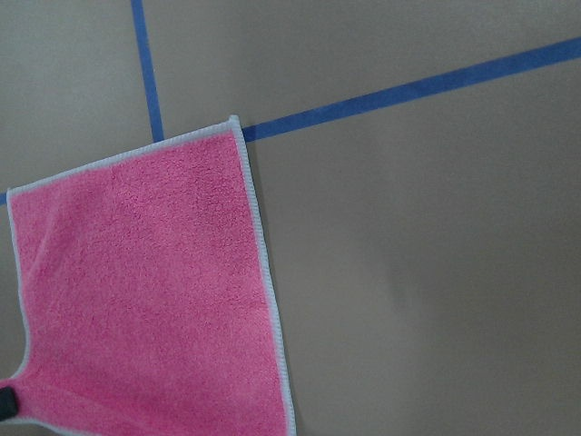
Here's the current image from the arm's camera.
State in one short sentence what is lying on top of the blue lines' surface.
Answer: A pink towel is lying on the surface with the blue lines.
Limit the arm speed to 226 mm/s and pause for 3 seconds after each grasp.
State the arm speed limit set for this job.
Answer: The arm speed limit is 226 mm/s.
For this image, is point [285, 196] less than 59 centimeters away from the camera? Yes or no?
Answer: Yes
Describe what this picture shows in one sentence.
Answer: A pink cloth with a pale edge lies on a grey-brown surface marked with blue lines, with a dark tip at the lower left edge touching the cloth.
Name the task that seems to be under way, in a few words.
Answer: Folding or moving a cloth.
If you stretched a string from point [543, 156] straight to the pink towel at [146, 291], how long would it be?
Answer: About 27.0 centimeters
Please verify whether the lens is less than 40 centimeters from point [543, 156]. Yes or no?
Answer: Yes
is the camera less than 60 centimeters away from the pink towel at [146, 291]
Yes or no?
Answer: Yes
